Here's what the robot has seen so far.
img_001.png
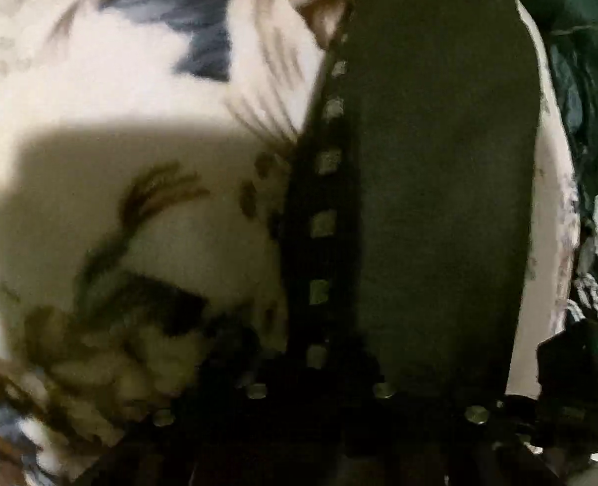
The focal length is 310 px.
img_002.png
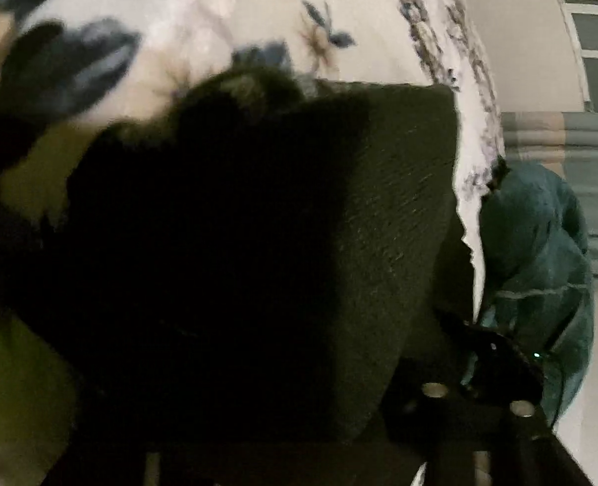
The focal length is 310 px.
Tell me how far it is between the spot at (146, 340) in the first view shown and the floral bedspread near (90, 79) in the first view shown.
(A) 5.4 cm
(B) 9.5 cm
(B) 9.5 cm
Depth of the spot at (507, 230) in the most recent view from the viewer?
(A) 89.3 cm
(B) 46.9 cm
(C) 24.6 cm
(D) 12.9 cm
(B) 46.9 cm
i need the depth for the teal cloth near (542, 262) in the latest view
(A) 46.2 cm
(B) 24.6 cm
(A) 46.2 cm
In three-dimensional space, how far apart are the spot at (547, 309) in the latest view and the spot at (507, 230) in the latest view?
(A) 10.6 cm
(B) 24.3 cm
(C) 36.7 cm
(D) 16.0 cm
(B) 24.3 cm
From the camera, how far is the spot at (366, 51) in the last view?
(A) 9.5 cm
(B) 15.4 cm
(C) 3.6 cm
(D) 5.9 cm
(B) 15.4 cm
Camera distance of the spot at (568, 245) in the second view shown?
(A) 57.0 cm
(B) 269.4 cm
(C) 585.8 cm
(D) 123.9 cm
(A) 57.0 cm
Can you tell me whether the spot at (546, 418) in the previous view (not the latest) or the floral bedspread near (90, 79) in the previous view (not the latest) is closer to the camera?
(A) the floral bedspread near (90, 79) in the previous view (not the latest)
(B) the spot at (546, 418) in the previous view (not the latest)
(A) the floral bedspread near (90, 79) in the previous view (not the latest)
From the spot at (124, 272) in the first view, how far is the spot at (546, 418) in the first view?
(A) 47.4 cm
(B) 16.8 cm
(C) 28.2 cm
(C) 28.2 cm
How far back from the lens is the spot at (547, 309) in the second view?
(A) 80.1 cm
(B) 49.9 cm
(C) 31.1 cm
(B) 49.9 cm
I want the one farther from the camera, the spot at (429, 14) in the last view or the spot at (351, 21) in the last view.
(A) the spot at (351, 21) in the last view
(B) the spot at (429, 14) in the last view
(B) the spot at (429, 14) in the last view
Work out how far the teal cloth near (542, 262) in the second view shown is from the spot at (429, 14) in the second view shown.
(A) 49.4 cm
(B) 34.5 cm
(A) 49.4 cm
